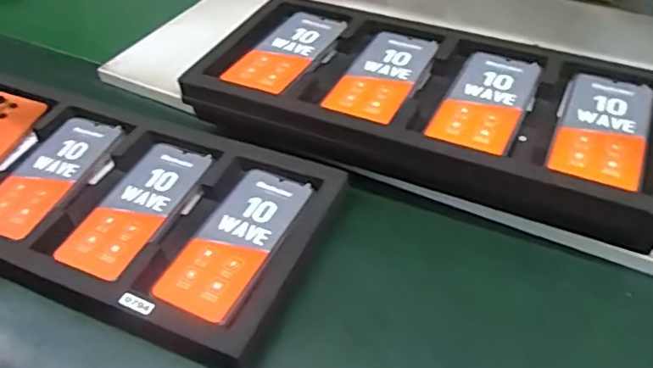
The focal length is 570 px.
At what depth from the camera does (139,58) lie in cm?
77.0

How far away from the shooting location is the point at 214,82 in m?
0.598

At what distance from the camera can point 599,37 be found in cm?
75.4

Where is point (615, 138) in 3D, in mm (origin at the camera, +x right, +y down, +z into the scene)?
(269, -42, 529)

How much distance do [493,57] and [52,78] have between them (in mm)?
570

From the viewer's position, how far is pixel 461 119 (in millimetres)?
556

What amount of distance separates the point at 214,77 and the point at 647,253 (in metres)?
0.449

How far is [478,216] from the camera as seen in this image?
553mm

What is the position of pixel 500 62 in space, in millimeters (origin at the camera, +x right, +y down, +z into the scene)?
(192, -134, 628)

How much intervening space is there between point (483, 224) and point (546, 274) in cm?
7.5

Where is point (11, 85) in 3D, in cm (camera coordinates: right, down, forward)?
(-39.1, -12.2, 70.5)

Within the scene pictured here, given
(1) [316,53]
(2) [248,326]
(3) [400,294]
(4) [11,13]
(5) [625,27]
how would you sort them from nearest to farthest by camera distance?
(2) [248,326] < (3) [400,294] < (1) [316,53] < (5) [625,27] < (4) [11,13]

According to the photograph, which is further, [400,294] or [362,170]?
[362,170]

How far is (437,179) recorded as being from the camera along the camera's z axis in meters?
0.546

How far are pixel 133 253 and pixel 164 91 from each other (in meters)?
0.263

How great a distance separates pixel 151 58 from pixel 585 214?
57.7 centimetres

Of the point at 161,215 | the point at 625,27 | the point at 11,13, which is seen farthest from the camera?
the point at 11,13

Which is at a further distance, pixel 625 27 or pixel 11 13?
pixel 11 13

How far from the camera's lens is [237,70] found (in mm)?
628

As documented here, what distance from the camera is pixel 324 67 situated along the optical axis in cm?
66.0

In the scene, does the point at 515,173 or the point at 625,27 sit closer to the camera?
the point at 515,173

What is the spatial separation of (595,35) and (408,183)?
1.279 feet

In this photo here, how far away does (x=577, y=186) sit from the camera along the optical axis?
18.66 inches
